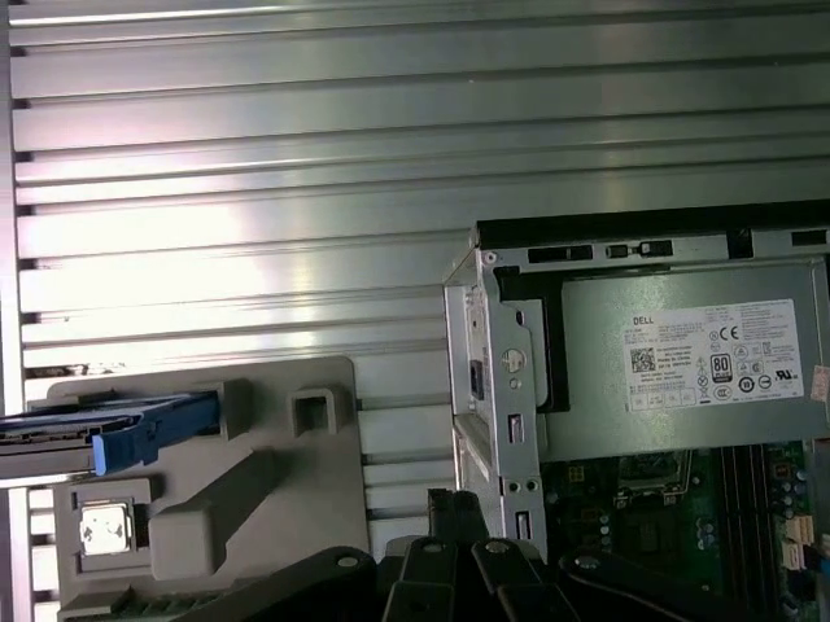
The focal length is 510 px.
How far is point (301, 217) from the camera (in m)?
0.377
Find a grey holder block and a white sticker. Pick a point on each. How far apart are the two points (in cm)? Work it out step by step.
Grey holder block: pixel (315, 408), depth: about 35.2 cm
White sticker: pixel (730, 353), depth: about 21.9 cm
Gap in the image plane: about 21.0 cm
Depth gap = 35.2 - 21.9 = 13.3 cm
Distance = sqrt(gap in the image plane^2 + depth gap^2) = sqrt(21.0^2 + 13.3^2) = 24.9 cm
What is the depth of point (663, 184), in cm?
38.4
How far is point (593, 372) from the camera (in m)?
0.217
